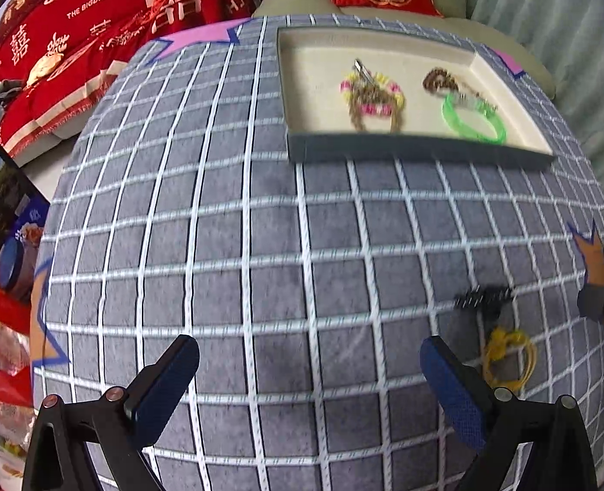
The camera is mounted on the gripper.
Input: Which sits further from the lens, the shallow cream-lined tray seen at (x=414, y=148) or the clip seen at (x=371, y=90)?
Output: the clip
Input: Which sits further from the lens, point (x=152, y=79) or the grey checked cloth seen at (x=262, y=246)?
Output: point (x=152, y=79)
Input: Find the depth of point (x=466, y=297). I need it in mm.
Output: roughly 151 millimeters
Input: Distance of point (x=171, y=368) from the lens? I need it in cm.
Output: roughly 8.0 centimeters
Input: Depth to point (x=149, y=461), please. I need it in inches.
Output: roughly 4.5 inches
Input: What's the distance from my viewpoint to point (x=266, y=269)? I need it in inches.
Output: roughly 6.6 inches
